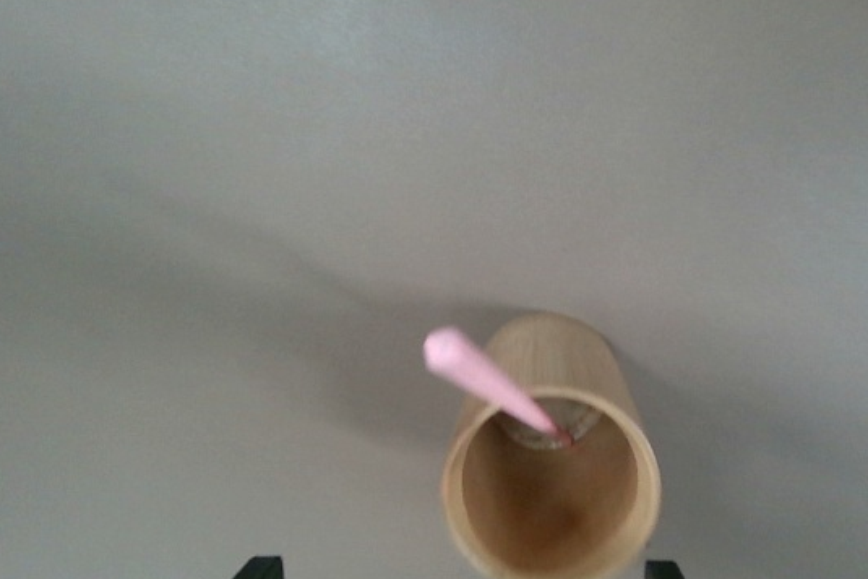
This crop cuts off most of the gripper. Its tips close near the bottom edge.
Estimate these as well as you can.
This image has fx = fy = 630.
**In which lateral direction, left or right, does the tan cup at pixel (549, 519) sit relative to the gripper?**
right

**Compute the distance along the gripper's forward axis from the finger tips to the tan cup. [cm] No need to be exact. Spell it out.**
eleven centimetres

